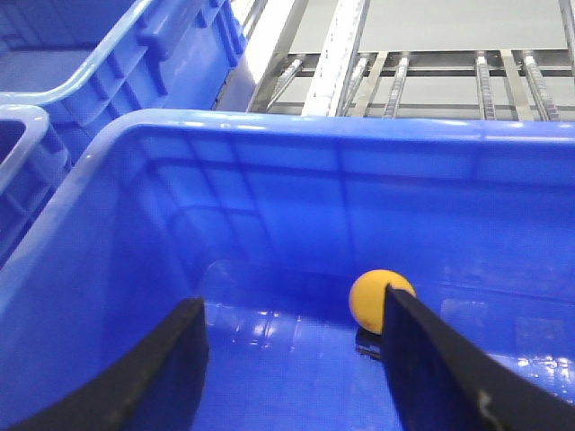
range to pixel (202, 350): 11.0 cm.
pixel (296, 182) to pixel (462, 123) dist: 9.9 cm.
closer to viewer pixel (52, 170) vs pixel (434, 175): Pixel (434, 175).
